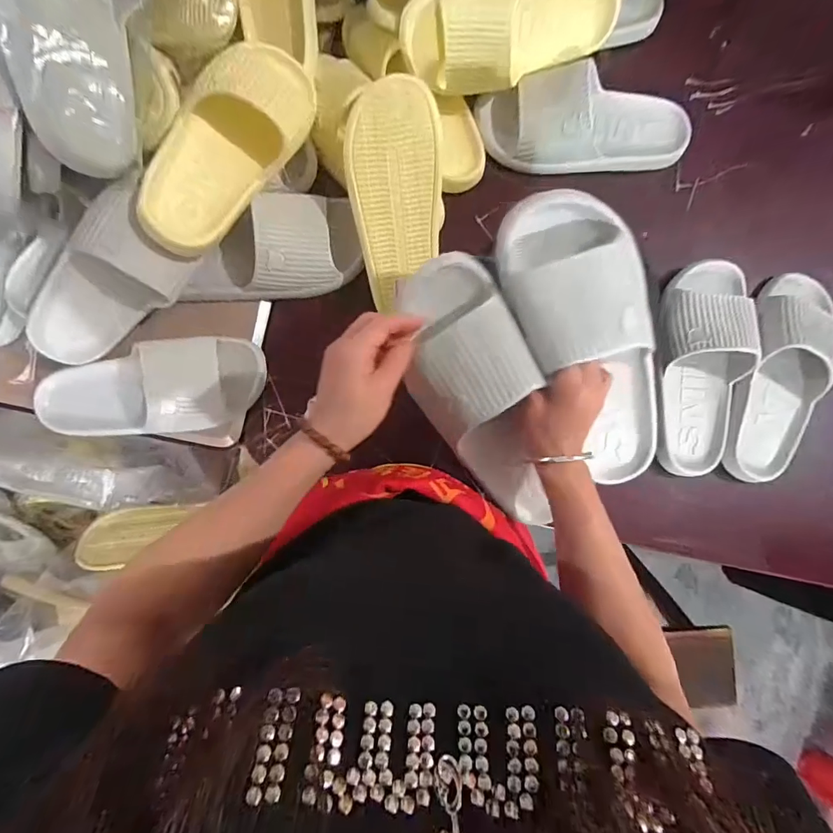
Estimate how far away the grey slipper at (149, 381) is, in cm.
48.9
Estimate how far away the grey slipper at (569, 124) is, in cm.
54.0
